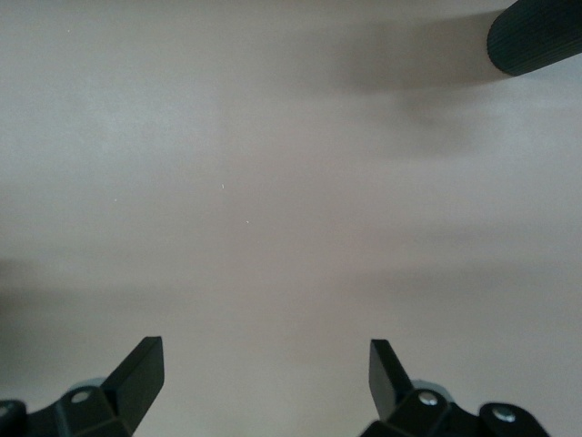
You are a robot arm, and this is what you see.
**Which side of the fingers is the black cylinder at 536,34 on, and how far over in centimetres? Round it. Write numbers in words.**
right by twenty-eight centimetres

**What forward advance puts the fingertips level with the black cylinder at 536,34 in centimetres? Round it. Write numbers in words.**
twenty-five centimetres

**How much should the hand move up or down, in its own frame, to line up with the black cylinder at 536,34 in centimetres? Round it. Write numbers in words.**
up by twenty-four centimetres

